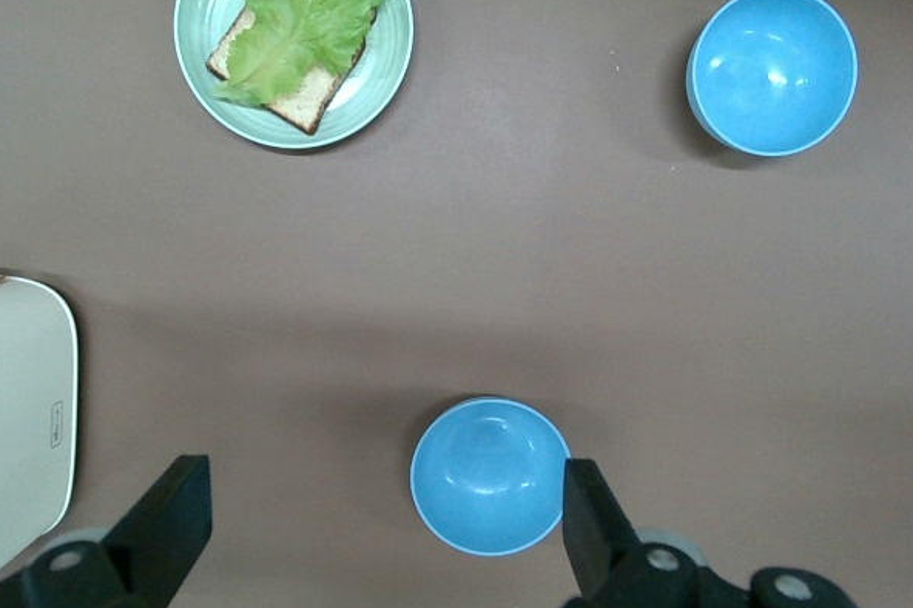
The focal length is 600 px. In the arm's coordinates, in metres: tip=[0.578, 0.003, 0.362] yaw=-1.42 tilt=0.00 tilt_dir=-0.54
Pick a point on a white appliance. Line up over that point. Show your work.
White appliance: pixel (2, 332)
Spot straight below the gripper: (415, 280)
Gap right in the picture ≈ -0.302 m
Gap up in the picture ≈ -0.020 m
Picture right, in the arm's axes = (cos(yaw), sin(yaw)) = (cos(-1.42), sin(-1.42)) = (0.150, -0.989)
Picture up, in the arm's axes = (-sin(yaw), cos(yaw)) = (0.989, 0.150)
Move = gap right × picture right + gap up × picture up = -0.302 × (0.150, -0.989) + (-0.020) × (0.989, 0.150) = (-0.065, 0.296) m
Target = tip + move = (0.578, 0.003) + (-0.065, 0.296) = (0.513, 0.299) m
Distance to move = √((-0.065)² + 0.296²) = 0.303 m
Lined up before moving (within 0.02 m)? 0.303 ≥ 0.02, so no
